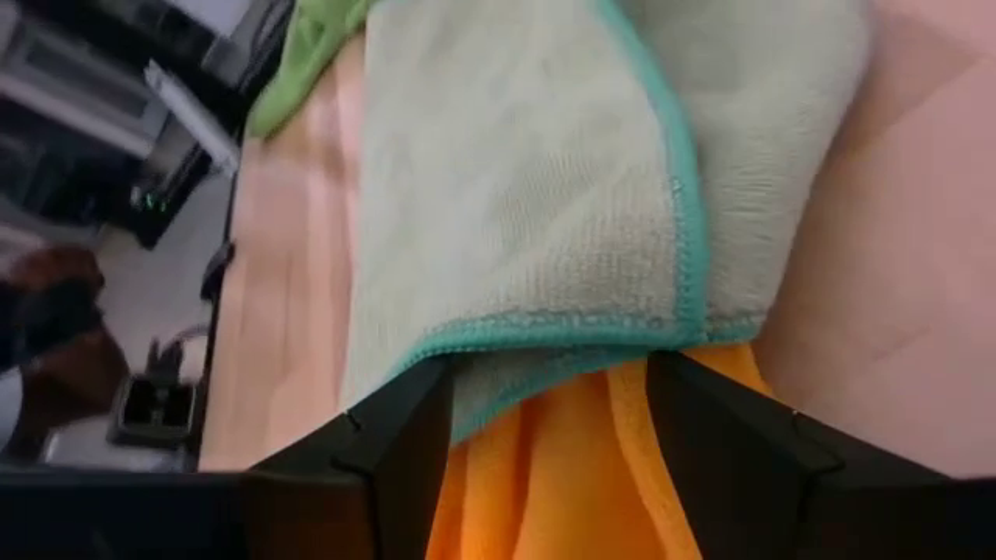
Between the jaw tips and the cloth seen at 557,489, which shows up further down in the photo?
The cloth seen at 557,489 is further down in the photo.
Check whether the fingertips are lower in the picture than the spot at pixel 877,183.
Yes.
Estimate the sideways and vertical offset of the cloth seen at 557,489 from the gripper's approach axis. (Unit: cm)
The alignment correction needed for the cloth seen at 557,489 in the end effector's frame is 0.5 cm right and 4.3 cm down.
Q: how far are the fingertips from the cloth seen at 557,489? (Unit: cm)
The fingertips are 4.5 cm from the cloth seen at 557,489.
